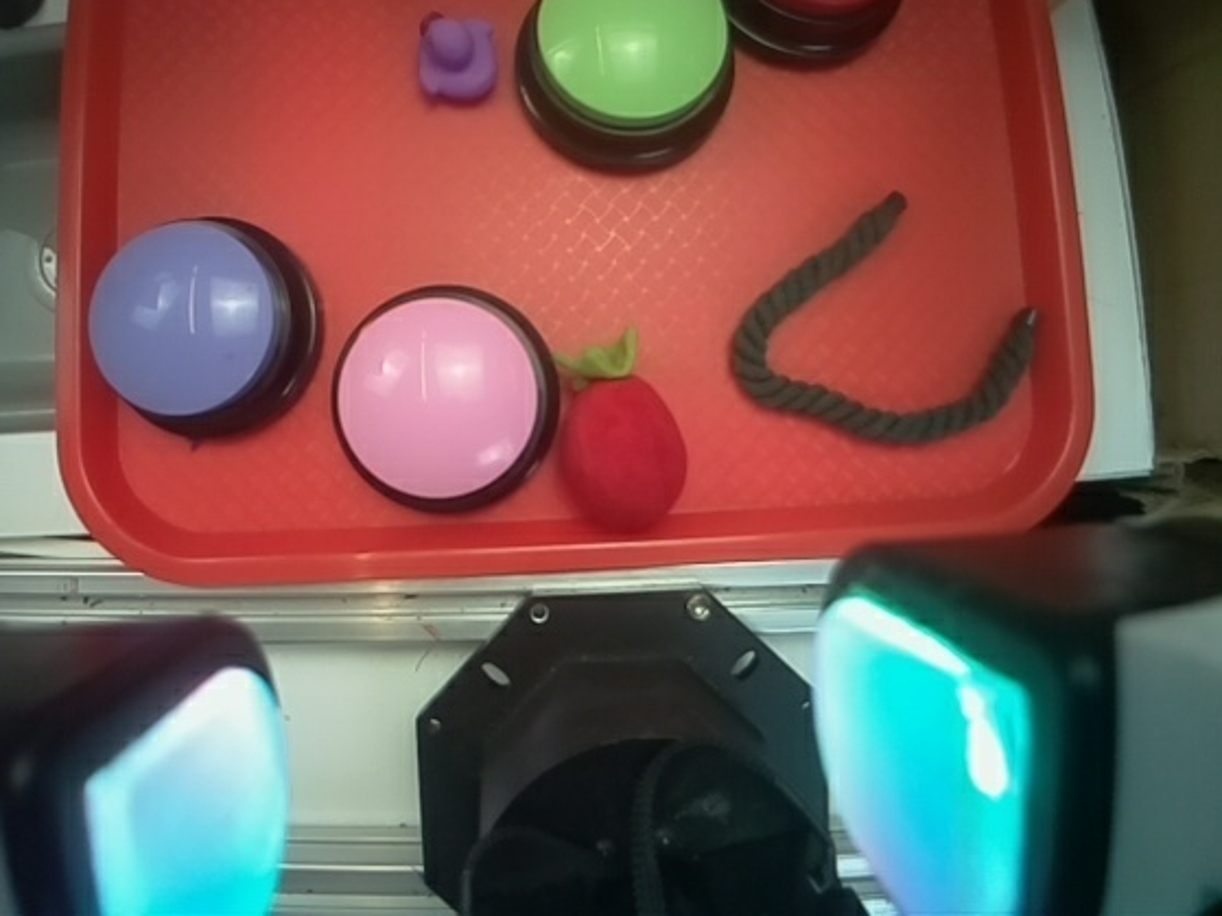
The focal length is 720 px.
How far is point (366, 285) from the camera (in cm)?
29.5
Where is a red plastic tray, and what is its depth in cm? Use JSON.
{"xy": [241, 84], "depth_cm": 29.8}
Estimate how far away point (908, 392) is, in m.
0.289
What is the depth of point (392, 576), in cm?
27.7
